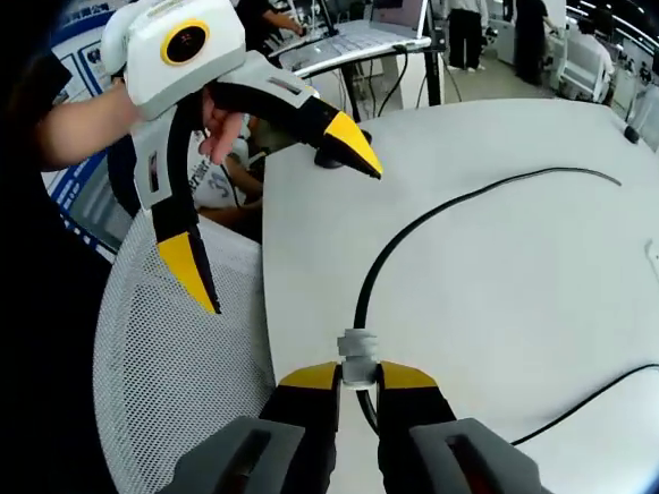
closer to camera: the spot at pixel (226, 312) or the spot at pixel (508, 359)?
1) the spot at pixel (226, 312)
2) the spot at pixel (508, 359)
2

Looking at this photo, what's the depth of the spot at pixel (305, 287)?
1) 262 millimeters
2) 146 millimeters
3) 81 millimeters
1

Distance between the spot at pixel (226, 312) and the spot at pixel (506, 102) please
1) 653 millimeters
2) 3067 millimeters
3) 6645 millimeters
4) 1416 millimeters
1

